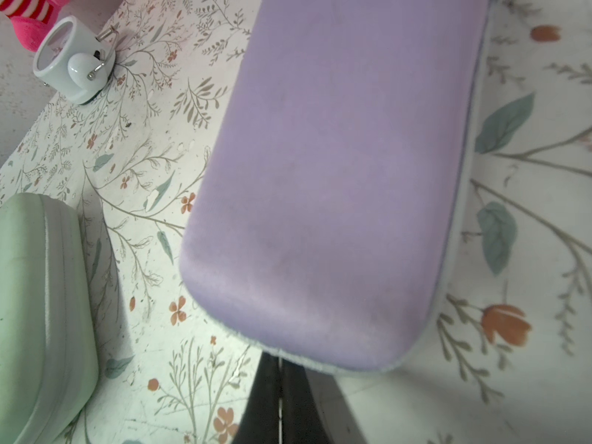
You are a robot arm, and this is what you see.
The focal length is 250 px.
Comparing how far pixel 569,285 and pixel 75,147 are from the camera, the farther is pixel 75,147.
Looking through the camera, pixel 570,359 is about 0.07 m away.
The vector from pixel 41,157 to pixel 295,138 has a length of 0.42 m.
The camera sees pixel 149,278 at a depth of 0.15 m.
